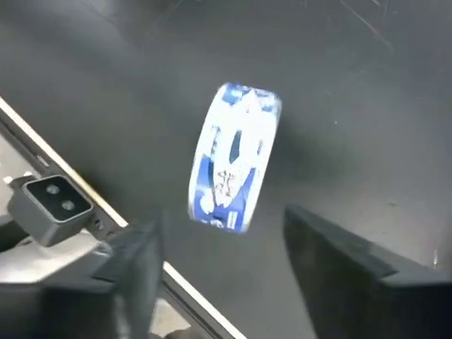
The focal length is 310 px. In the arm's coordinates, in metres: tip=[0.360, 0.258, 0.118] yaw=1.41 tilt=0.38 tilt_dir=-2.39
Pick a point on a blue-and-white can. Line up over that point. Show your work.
Blue-and-white can: pixel (234, 156)
Where the gripper would land: (250, 198)
Error right in the image ≈ -0.007 m
Error up in the image ≈ 0.020 m
Image right, in the arm's axes = (cos(yaw), sin(yaw)) = (cos(1.41), sin(1.41)) = (0.160, 0.987)
Image up, in the arm's axes = (-sin(yaw), cos(yaw)) = (-0.987, 0.160)
Move = error right * image right + error up * image up = -0.007 * (0.160, 0.987) + 0.020 * (-0.987, 0.160) = (-0.021, -0.004) m
Target = tip + move = (0.360, 0.258) + (-0.021, -0.004) = (0.339, 0.254) m
Distance to move = sqrt((-0.021)^2 + (-0.004)^2) = 0.021 m
Lined up before the move (within 0.02 m)? 0.021 >= 0.02, so no
